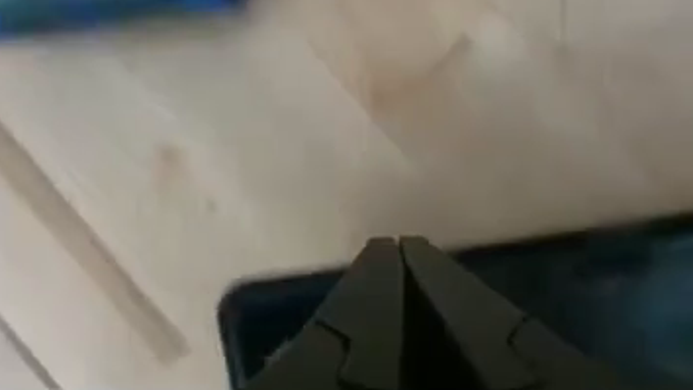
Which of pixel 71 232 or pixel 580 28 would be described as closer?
pixel 580 28

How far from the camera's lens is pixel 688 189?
0.545 ft

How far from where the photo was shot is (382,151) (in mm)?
178

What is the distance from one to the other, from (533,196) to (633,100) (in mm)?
36

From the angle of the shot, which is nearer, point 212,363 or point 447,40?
point 447,40

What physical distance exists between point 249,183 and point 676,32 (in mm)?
122

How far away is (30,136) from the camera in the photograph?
0.194 m

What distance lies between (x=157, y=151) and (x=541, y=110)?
0.110 meters

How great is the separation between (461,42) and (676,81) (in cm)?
5.6

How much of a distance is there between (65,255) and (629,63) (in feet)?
0.567

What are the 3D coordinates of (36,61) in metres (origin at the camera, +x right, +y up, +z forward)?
(-0.095, 0.041, 0.191)

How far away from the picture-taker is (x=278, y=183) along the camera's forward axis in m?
0.184

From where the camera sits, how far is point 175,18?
16.6 centimetres

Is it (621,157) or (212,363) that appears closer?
(621,157)

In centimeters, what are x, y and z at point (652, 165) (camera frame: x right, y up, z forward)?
(8.0, 0.8, 16.7)

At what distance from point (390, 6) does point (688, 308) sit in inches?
4.41

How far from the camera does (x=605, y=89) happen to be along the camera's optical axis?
0.544 ft

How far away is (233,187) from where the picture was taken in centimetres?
18.6

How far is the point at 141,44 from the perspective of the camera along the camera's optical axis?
0.185 meters

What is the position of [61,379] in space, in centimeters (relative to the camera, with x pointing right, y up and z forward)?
(-9.0, -5.8, 20.3)

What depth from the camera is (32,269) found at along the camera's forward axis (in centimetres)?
20.0
